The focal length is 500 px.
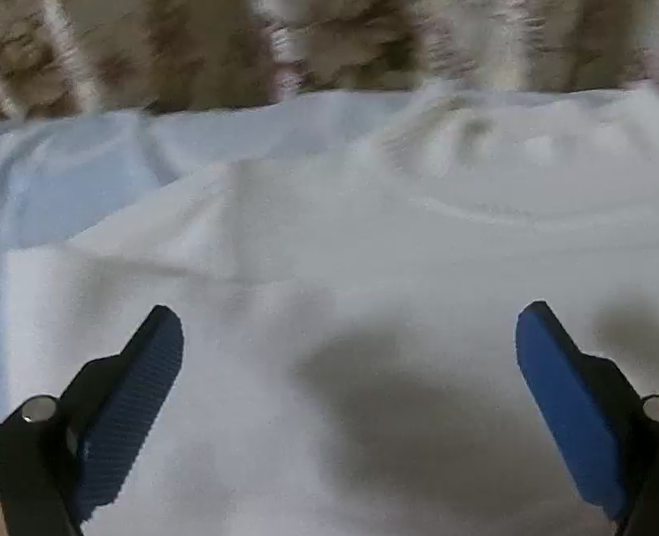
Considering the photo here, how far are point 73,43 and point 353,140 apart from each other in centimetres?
33.1

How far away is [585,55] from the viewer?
1.491 ft

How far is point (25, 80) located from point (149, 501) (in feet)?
1.851

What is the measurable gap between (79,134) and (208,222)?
0.142 meters

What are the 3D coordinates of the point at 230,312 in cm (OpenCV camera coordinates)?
(-3.9, 1.8, 19.2)

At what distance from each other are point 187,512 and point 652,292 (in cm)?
19.0

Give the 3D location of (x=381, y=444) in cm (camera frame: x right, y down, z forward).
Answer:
(1.6, 5.8, 15.5)

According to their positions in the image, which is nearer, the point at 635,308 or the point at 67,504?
the point at 67,504

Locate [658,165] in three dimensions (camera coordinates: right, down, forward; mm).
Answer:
(165, -44, 207)

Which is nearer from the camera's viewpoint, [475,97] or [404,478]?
[404,478]

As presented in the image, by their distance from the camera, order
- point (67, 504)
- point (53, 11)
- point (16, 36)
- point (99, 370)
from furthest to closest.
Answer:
1. point (16, 36)
2. point (53, 11)
3. point (99, 370)
4. point (67, 504)

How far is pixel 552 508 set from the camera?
0.438 feet

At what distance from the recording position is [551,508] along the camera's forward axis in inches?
5.26

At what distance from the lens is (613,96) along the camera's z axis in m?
0.251

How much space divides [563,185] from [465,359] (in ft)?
0.322

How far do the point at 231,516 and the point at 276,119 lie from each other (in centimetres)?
20.6

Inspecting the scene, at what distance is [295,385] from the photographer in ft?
0.558

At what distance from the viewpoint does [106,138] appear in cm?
27.7

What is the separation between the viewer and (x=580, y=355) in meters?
0.092

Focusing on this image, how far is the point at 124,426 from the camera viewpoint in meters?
0.090

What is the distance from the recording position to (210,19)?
49.7 centimetres

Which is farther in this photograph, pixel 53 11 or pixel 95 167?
pixel 53 11

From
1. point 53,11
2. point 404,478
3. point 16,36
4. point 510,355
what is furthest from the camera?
point 16,36
